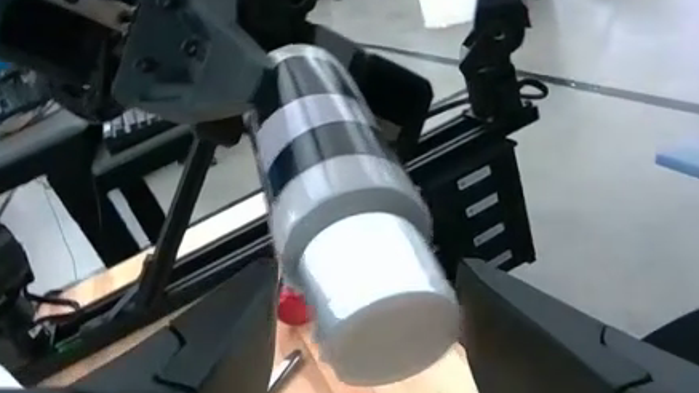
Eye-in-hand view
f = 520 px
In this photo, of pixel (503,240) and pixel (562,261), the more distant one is pixel (562,261).
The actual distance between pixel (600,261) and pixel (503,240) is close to 43 inches.
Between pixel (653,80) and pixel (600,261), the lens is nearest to pixel (600,261).
